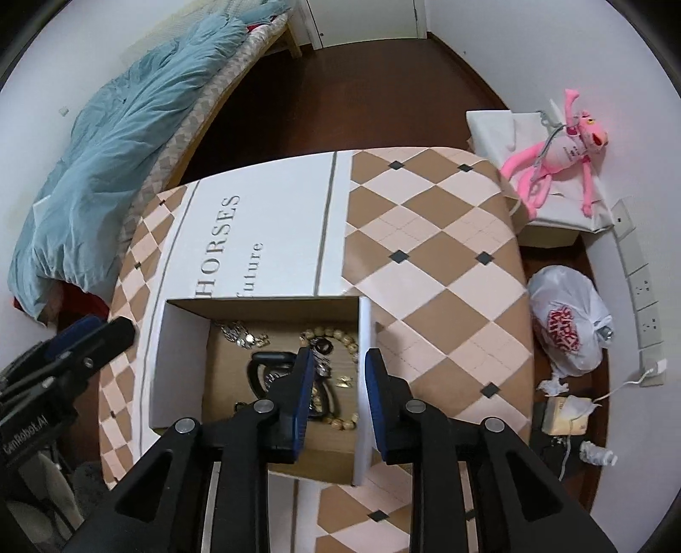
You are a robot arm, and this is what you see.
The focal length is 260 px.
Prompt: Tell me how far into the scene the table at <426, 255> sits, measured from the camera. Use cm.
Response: 23.5

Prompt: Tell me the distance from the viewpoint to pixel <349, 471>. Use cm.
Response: 14.9

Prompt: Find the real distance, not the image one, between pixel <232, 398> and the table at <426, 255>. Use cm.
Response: 23.2

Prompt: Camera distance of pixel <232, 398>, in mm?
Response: 227

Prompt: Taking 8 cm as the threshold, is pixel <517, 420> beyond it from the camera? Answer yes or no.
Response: Yes

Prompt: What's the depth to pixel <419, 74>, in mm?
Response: 1067

